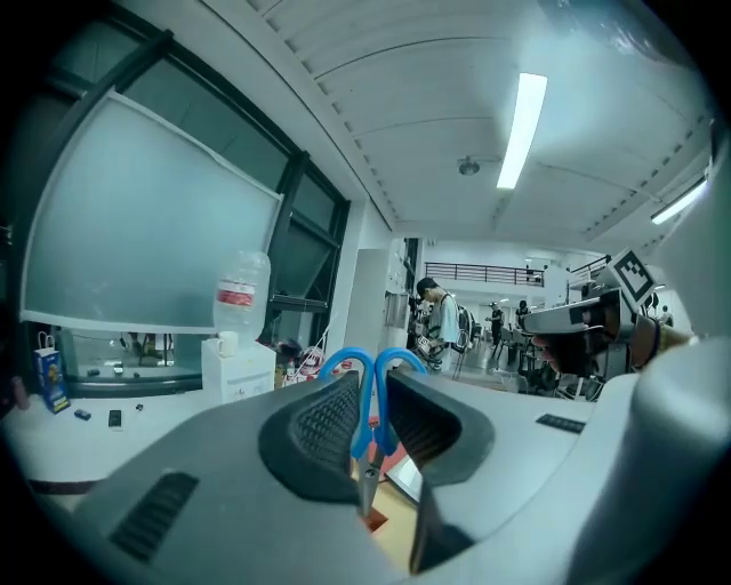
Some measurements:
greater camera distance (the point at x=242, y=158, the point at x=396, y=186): The point at x=396, y=186
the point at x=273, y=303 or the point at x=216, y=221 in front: The point at x=216, y=221
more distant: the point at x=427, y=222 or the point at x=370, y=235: The point at x=427, y=222
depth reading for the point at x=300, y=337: 7.0 feet
